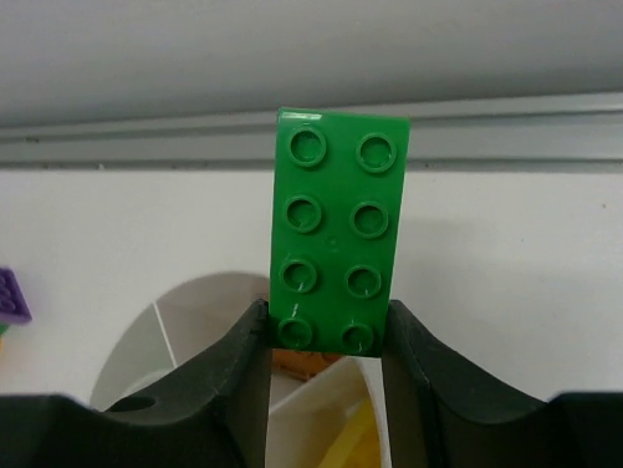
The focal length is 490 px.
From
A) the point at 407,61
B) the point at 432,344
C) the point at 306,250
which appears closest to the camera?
the point at 432,344

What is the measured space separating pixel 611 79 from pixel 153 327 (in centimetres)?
28.5

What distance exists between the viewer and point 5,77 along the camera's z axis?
1.532ft

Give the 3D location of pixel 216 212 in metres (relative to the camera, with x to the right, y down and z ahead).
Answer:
(-0.067, -0.016, 0.354)

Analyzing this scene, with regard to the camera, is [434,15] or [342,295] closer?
[342,295]

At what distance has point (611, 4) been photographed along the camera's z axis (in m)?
0.230

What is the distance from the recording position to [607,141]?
0.257 meters

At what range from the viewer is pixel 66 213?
0.438 metres

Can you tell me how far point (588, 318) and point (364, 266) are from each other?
0.514ft

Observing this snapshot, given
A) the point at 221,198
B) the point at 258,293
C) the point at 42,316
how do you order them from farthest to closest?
the point at 42,316 > the point at 221,198 > the point at 258,293

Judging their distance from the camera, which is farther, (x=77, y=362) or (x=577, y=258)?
(x=77, y=362)

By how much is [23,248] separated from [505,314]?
16.41 inches

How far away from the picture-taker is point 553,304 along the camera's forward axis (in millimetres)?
232

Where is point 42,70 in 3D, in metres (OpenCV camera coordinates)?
(-0.235, -0.143, 0.437)

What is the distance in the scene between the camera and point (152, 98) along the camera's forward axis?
434 mm

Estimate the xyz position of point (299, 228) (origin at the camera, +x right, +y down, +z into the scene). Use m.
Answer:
(-0.003, -0.001, 0.122)

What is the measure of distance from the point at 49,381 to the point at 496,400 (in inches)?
15.63

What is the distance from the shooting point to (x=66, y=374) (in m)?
0.377

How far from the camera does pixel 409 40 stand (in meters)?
0.290

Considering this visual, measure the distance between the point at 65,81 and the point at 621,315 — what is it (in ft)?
1.520

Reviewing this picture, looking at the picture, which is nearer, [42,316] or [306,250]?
[306,250]

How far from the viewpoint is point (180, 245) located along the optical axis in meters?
0.361

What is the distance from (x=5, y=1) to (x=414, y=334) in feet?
1.277
